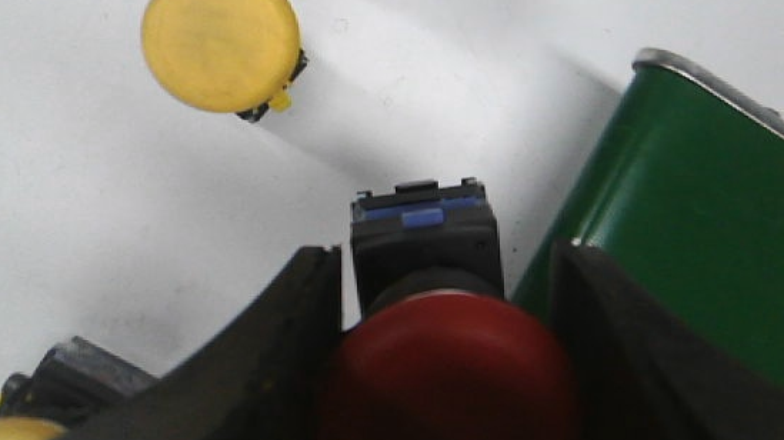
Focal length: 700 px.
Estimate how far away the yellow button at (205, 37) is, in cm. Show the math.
Physical size ≈ 3.8 cm
Edges: (143, 37), (299, 37)
Size in the image = 299 - 143 = 156 px
Depth = focal length · physical size / size in the image = 700 · 3.8 / 156 = 17.1 cm
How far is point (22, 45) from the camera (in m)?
0.238
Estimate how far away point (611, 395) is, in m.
0.094
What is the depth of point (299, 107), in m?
0.256
